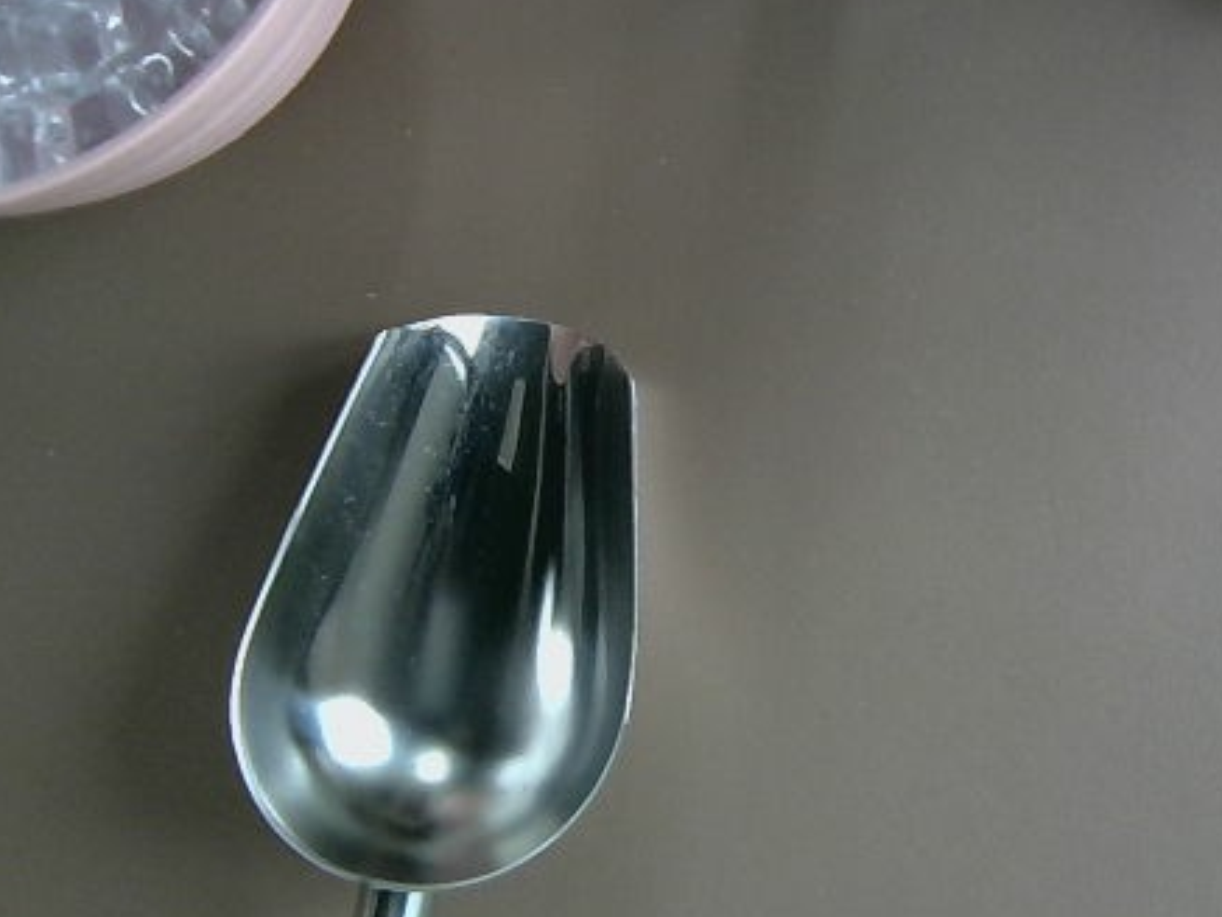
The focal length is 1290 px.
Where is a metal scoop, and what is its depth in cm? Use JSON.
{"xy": [457, 599], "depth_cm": 33.9}
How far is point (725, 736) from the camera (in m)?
0.356
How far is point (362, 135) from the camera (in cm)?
36.3
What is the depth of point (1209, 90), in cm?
36.1
